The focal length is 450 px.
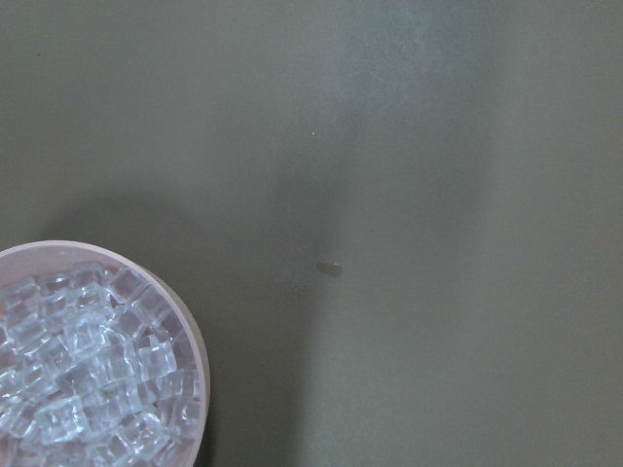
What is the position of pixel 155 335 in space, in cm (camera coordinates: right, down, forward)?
(-11.3, 7.5, 32.5)

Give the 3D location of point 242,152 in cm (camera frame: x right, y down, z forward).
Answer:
(-6.0, -6.9, 39.0)

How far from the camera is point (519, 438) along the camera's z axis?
0.363 meters

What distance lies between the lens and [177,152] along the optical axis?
0.393 metres

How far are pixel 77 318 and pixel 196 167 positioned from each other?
15.2cm

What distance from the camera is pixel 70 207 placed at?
0.393m

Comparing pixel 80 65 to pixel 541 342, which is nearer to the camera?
pixel 541 342

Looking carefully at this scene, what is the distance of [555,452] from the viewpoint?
0.361 meters

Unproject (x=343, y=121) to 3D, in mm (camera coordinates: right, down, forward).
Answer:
(27, -96, 389)

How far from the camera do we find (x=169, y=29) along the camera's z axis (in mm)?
402

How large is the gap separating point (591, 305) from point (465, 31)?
25.4cm

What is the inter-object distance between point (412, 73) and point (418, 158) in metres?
0.075

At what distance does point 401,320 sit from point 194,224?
0.636ft

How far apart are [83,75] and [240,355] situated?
0.286m

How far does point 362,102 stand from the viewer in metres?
0.389

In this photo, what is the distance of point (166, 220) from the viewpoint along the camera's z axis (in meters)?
0.389

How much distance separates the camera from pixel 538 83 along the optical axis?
38.4cm

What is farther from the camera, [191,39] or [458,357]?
[191,39]

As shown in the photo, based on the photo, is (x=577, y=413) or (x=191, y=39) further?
(x=191, y=39)

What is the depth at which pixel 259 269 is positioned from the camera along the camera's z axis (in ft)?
1.253

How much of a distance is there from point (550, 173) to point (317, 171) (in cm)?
19.6
